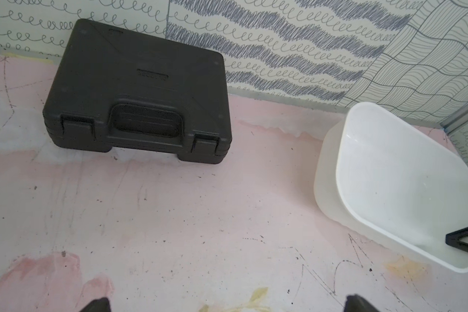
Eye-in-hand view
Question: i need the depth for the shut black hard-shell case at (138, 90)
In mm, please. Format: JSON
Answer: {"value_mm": 334}

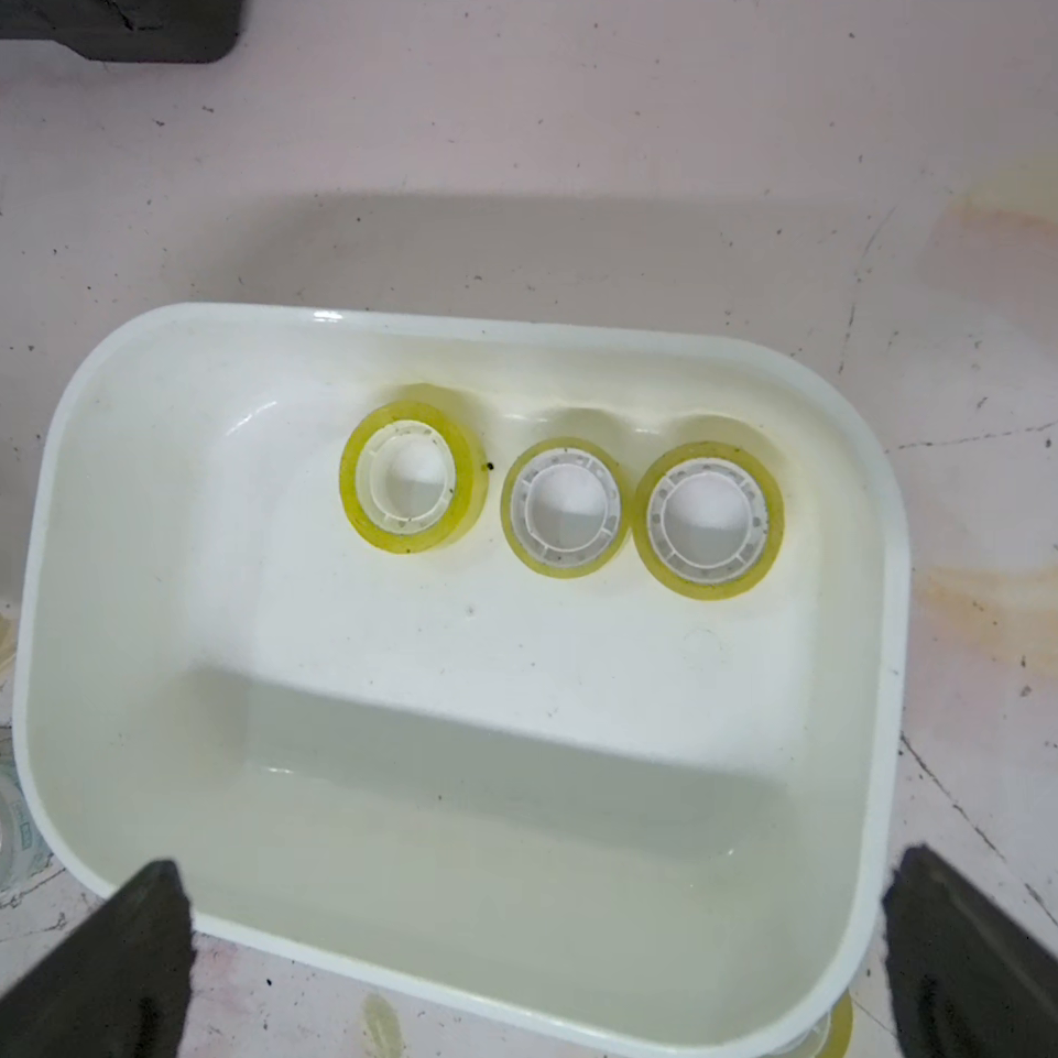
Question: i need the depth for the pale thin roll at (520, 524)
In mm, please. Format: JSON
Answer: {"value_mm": 247}

